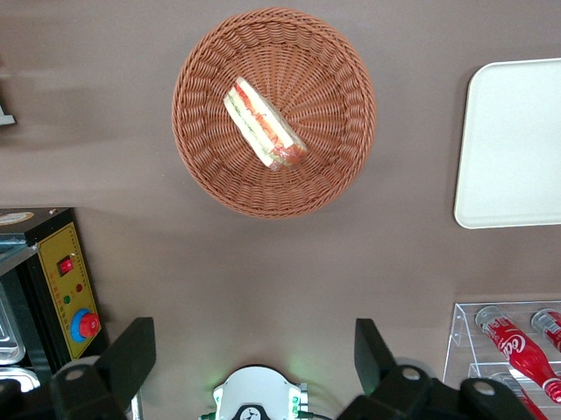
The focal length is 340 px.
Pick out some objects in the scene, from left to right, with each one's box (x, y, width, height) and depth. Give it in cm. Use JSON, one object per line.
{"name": "black toaster oven", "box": [0, 208, 109, 176], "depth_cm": 53.9}
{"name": "brown wicker basket", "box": [172, 8, 204, 211], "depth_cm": 50.3}
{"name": "wrapped sandwich", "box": [224, 77, 84, 94], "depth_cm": 44.5}
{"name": "clear plastic bin", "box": [443, 301, 118, 119], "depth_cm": 68.9}
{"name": "white tray", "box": [455, 59, 106, 169], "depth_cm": 55.8}
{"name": "red soda bottle", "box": [475, 305, 86, 98], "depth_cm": 53.7}

